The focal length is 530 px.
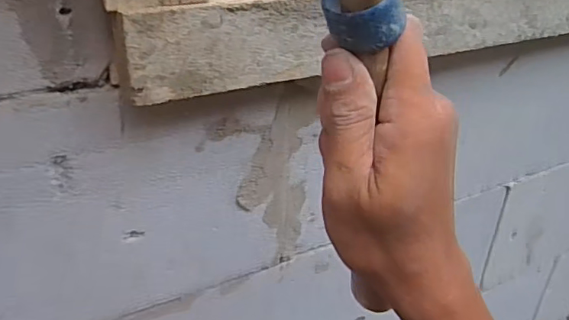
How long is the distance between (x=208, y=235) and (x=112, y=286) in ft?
0.247

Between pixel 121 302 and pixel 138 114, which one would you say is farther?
pixel 121 302

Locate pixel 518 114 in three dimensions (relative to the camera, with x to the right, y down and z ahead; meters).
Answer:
(0.256, -0.048, 0.540)

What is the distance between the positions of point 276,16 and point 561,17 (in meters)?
0.279

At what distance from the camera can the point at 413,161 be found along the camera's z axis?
8.99 inches

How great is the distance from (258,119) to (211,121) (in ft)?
0.113

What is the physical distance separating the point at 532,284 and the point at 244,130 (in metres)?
0.576

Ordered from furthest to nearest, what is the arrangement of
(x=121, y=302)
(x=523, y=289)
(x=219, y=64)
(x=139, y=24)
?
(x=523, y=289) > (x=121, y=302) > (x=219, y=64) > (x=139, y=24)

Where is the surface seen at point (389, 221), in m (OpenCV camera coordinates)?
(0.048, 0.028, 0.239)

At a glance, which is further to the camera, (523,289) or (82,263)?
(523,289)

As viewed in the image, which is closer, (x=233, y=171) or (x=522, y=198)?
(x=233, y=171)

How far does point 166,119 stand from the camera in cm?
37.9

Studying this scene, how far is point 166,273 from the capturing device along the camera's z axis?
1.498 feet

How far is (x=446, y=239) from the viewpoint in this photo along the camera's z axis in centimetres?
26.1

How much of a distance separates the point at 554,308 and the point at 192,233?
2.251ft

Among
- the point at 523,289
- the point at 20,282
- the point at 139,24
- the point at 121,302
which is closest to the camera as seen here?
the point at 139,24

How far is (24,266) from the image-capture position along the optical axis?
40.6cm

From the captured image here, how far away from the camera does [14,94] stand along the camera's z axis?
334 mm

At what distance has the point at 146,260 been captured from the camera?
0.440 m

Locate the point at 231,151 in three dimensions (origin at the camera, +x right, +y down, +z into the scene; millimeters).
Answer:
(-37, -8, 414)

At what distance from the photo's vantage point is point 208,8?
1.043 ft

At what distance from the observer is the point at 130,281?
44.6cm

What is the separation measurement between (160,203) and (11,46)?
14.7cm
